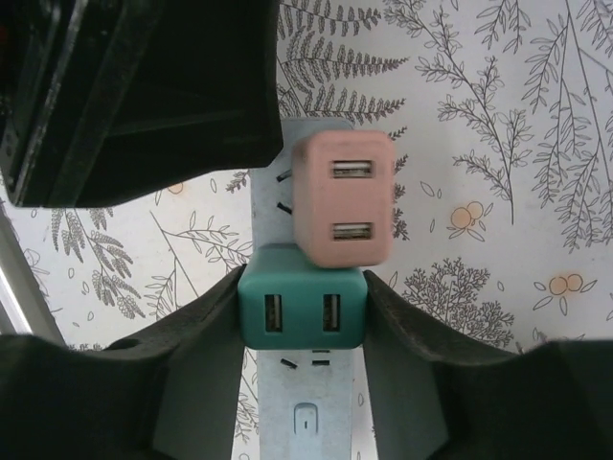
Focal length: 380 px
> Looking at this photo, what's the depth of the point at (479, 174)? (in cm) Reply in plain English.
The estimated depth of the point at (479, 174) from the camera is 17.9 centimeters.
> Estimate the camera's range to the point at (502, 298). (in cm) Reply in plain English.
In this image, the depth of the point at (502, 298) is roughly 19.0 centimeters.
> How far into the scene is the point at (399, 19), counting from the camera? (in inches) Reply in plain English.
The camera is separated from the point at (399, 19) by 6.6 inches.
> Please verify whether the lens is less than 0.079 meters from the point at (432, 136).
no
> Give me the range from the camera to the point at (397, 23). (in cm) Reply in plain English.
From where the picture was taken, the point at (397, 23) is about 16.8 centimeters away.
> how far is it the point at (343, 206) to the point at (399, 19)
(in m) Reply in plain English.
As the crow flies, the point at (343, 206) to the point at (399, 19) is 0.110 meters.
